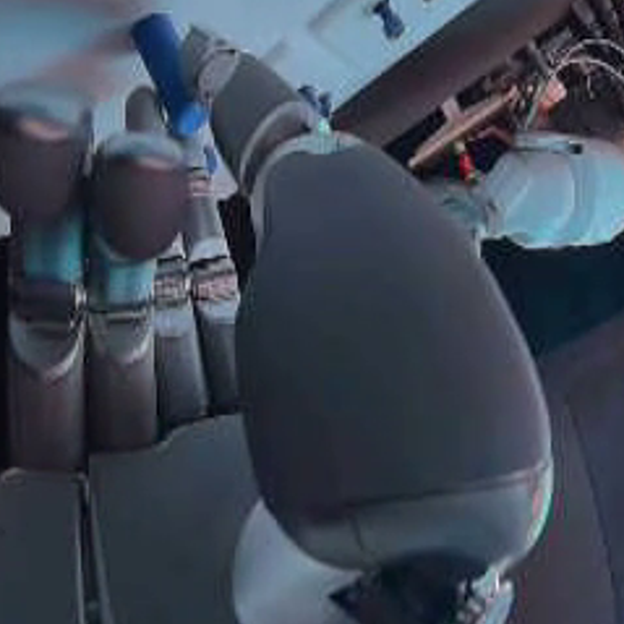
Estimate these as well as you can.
> How much farther off is point (513, 97) than the small blue peg near (163, 69), in inches? Leave out the unit.
45.7
> need distance point (126, 66) to the small blue peg near (163, 69)
Give it in inches. Leave out the unit.
1.4
> Point (322, 77) — depth, in inches? Leave out the unit.
9.3
> How far does the camera sit from point (377, 40), in inches? Leave out the unit.
8.8
